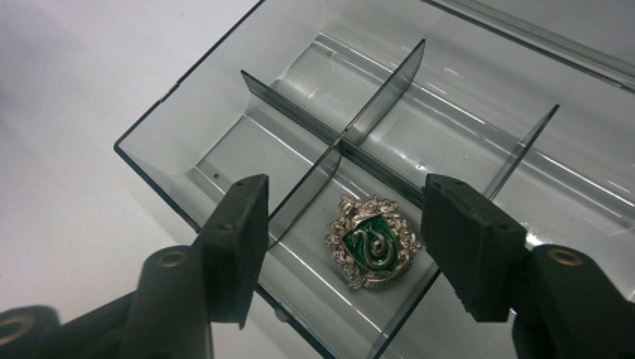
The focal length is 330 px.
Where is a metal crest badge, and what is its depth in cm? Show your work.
Pixel: (373, 243)
Edge pixels: (342, 196), (394, 278)
Size in the image = √((394 - 342)² + (278 - 196)²) = 97 px
Physical size ≈ 3.8 cm
Depth = focal length × physical size / size in the image = 330 × 3.8 / 97 = 12.9 cm
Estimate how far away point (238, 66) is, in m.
0.147
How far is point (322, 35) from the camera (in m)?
0.181
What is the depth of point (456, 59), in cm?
16.1
